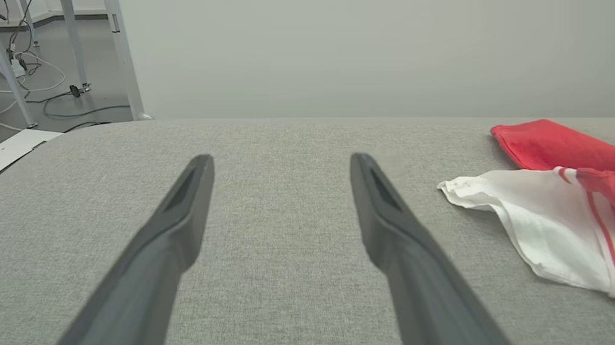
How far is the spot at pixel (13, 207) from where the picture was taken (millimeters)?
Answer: 301 mm
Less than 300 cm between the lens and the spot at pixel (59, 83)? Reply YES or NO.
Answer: YES
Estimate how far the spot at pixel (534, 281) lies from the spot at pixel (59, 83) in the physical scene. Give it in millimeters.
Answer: 1872 mm
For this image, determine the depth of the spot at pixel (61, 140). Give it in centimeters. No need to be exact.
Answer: 42 cm
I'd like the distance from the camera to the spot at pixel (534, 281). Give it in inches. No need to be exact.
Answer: 10 in
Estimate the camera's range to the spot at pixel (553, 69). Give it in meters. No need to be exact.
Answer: 0.65 m
